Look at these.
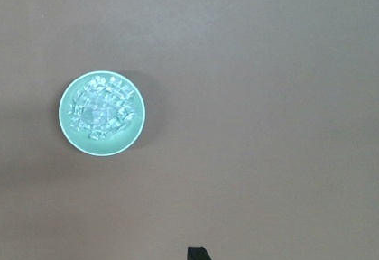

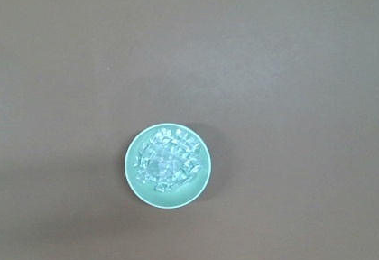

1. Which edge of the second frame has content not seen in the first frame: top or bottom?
top
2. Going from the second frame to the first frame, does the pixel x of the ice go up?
no
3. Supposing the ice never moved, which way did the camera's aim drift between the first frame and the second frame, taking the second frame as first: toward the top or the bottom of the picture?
the bottom
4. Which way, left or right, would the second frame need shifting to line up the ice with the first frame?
left
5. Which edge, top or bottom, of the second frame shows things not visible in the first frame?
top
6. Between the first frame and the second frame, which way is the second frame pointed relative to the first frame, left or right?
left
